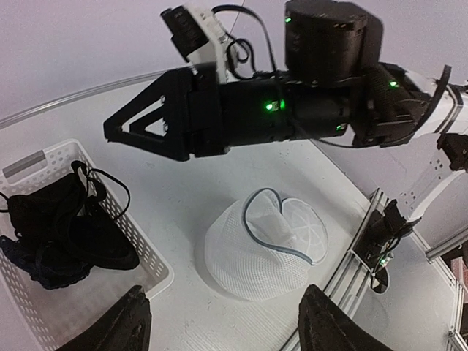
the white basket at pixel (55,316) side relative to gripper (left/right) = Left
TCP vertical move in camera frame for the white basket at pixel (55,316) = Down
viewer distance to the white basket at pixel (55,316) = 26.4 cm
